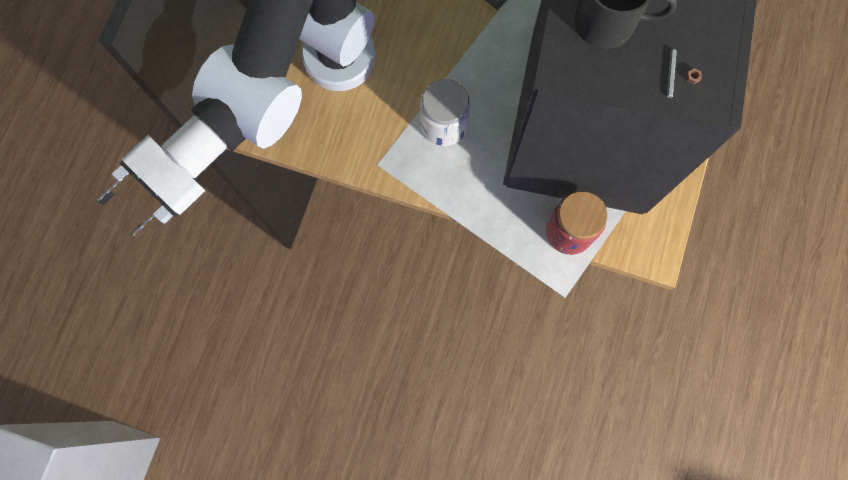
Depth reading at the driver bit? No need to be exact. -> about 92 centimeters
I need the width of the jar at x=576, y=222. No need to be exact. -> about 8 centimeters
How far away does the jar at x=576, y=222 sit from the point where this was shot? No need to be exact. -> about 118 centimeters
